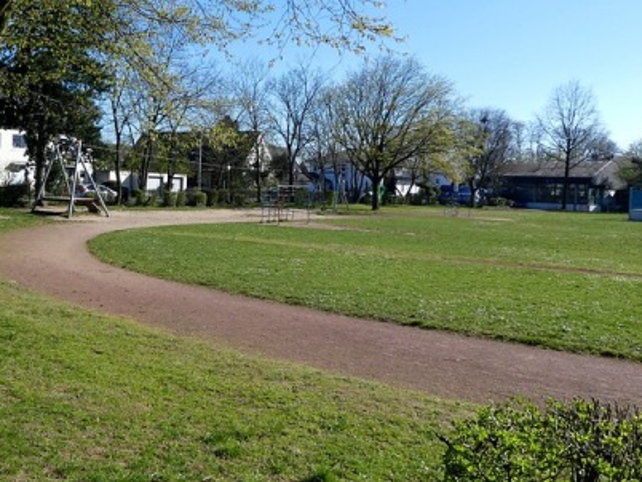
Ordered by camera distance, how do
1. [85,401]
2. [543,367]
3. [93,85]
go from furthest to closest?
[543,367] > [93,85] > [85,401]

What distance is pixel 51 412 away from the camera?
210 inches

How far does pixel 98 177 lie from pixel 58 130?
3035 centimetres

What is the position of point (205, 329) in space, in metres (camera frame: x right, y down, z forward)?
(-1.76, 1.34, 9.74)

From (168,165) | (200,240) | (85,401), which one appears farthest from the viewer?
(168,165)

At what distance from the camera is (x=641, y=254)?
82.5ft

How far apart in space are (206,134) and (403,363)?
3826 millimetres

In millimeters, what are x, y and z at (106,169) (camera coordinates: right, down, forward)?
(-20197, -6670, 59128)

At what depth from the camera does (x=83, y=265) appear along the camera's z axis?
16.0m

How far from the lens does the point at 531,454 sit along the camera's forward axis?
2414 millimetres

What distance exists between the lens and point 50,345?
7.59 m

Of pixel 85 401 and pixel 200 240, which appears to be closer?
pixel 85 401

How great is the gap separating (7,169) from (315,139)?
106 ft

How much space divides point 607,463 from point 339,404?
13.4 ft

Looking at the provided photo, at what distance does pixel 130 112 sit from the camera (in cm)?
727

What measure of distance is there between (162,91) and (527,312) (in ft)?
26.7

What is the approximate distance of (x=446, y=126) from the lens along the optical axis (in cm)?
5909

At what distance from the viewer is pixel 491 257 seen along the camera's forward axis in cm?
2174

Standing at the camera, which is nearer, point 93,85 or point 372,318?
point 93,85

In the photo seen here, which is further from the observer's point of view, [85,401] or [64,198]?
[64,198]

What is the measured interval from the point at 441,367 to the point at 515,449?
19.8 feet

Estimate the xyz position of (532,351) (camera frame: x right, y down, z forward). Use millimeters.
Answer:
(2926, 1532, 9335)

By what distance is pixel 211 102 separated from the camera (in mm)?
7777
